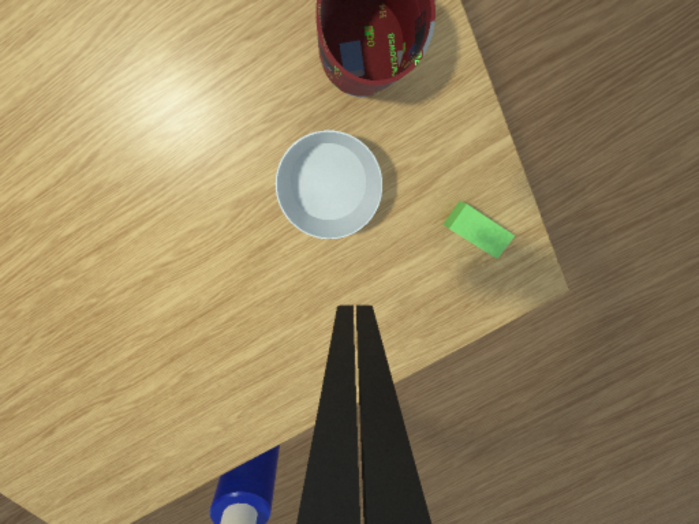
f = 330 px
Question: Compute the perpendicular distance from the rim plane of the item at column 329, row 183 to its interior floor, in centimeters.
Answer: about 3.7 cm

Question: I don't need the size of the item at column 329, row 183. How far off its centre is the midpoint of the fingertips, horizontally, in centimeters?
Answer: about 1.0 cm

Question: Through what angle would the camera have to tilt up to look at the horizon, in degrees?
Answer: about 69°

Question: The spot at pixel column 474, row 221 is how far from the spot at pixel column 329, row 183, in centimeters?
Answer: about 16.4 cm

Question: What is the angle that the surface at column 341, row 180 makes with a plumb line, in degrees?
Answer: about 90°

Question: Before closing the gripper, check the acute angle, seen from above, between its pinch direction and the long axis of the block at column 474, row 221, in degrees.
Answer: about 32°

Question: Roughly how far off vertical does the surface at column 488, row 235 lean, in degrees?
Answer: about 90°

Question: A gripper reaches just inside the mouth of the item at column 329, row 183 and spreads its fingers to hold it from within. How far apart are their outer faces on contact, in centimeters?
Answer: about 9.9 cm

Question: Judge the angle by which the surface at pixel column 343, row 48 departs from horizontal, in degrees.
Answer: about 0°

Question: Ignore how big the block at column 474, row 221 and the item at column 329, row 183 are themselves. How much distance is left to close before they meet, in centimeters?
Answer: about 9.3 cm

